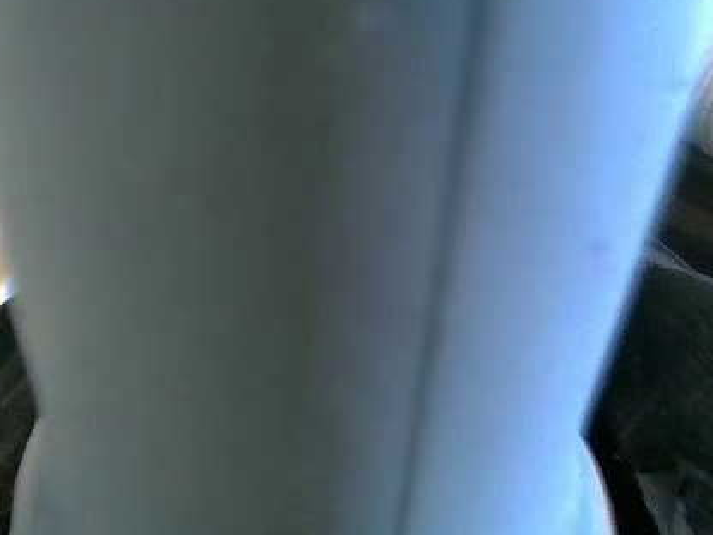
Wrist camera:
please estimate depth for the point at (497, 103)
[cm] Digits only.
5.3
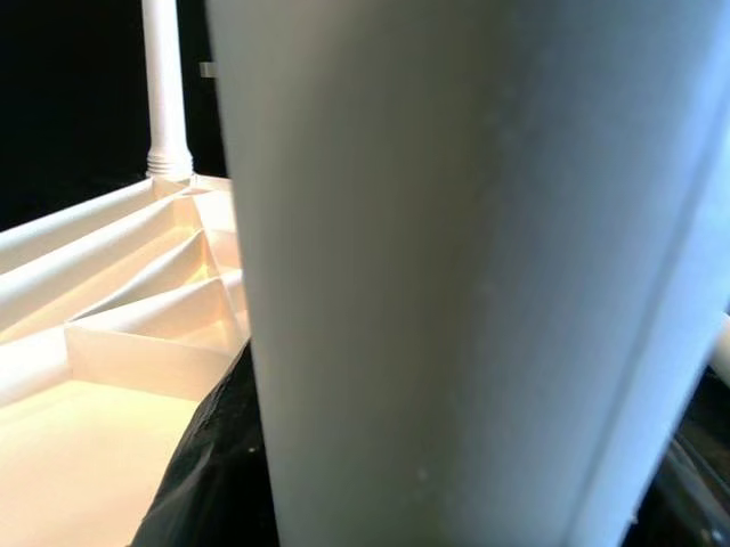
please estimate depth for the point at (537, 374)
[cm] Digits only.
5.2
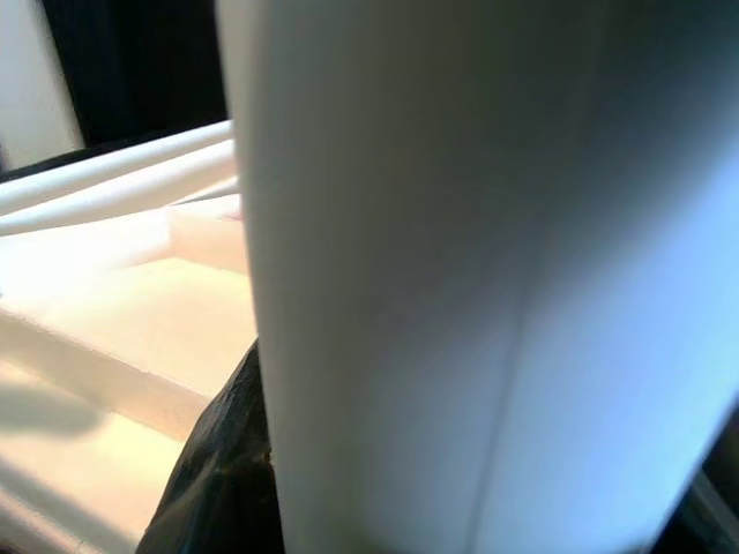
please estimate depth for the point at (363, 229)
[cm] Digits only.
5.0
